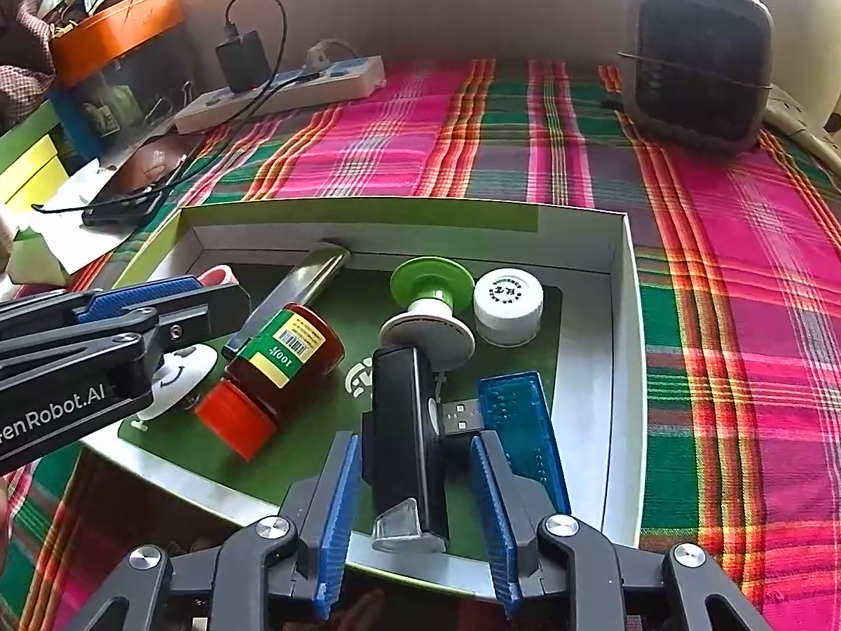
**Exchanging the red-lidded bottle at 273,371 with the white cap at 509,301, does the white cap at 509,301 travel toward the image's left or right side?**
left

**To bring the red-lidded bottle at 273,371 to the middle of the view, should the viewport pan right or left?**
left

